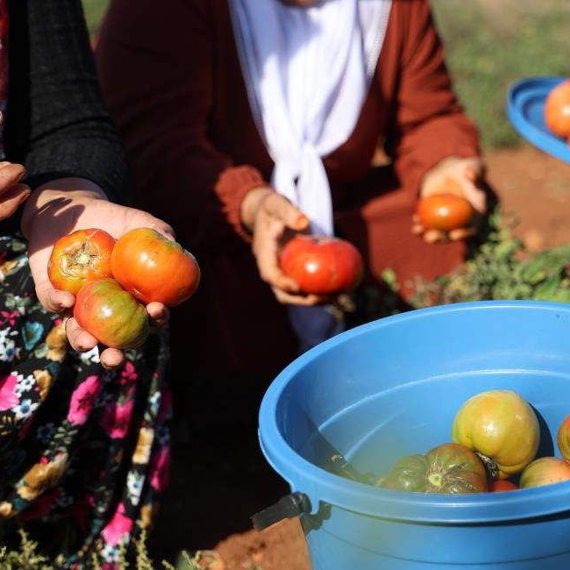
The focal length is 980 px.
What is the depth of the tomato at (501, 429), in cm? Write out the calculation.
Edges: (465, 401), (533, 459)
Actual size ~ 15.4 cm
Size in the image = sqrt((533 - 465)**2 + (459 - 401)**2) = 89 px
Distance from the camera = focal length * actual size / size in the image = 980 * 15.4 / 89 = 169.6 cm
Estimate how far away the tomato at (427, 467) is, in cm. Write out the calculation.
Edges: (378, 483), (488, 483)
Actual size ~ 18.2 cm
Size in the image = 488 - 378 = 110 px
Distance from the camera = focal length * actual size / size in the image = 980 * 18.2 / 110 = 162.1 cm
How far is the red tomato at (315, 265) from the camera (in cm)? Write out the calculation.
Edges: (279, 265), (363, 265)
Actual size ~ 21.0 cm
Size in the image = 363 - 279 = 84 px
Distance from the camera = focal length * actual size / size in the image = 980 * 21.0 / 84 = 245.0 cm
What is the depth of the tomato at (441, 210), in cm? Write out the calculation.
Edges: (416, 209), (474, 215)
Actual size ~ 16.4 cm
Size in the image = sqrt((474 - 416)**2 + (215 - 209)**2) = 58 px
Distance from the camera = focal length * actual size / size in the image = 980 * 16.4 / 58 = 277.1 cm
